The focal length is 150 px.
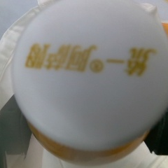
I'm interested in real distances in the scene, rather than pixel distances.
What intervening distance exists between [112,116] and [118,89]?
0.011 meters

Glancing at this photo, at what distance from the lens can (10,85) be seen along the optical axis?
0.223m

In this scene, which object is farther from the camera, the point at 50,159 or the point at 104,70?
the point at 50,159

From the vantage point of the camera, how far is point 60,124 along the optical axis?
61mm

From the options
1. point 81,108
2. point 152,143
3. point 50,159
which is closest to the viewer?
point 81,108

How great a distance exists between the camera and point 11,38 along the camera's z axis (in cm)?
22.1

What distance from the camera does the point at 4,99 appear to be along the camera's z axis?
0.211 metres

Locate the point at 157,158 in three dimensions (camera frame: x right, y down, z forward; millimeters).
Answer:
(105, 108, 231)

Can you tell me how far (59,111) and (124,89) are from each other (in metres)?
0.027

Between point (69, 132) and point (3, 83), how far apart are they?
7.69 inches

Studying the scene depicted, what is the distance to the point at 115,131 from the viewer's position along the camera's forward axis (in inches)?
2.43

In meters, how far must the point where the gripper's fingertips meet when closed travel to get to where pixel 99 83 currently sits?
0.053

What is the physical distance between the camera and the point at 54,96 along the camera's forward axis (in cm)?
6.1

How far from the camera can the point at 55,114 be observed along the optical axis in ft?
0.200

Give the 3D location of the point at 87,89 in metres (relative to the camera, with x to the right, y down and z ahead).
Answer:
(0.001, 0.002, 0.060)

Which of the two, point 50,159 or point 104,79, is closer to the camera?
point 104,79

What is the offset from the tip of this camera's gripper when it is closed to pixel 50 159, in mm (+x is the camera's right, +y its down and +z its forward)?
(-37, 82, 61)

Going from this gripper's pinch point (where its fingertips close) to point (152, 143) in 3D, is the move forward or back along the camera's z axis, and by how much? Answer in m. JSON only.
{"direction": "back", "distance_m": 0.032}

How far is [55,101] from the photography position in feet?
0.201

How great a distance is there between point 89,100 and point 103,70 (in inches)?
0.52

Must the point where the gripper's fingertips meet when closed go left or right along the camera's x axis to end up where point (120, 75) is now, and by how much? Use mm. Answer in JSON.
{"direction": "right", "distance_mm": 17}

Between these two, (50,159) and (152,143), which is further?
(50,159)

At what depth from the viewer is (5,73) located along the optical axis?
0.219 meters

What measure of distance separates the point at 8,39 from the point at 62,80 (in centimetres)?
20.0

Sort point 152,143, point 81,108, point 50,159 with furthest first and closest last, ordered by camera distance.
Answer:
1. point 50,159
2. point 152,143
3. point 81,108

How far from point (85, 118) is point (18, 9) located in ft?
1.093

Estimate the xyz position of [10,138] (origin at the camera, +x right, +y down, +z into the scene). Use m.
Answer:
(-0.035, 0.026, 0.070)
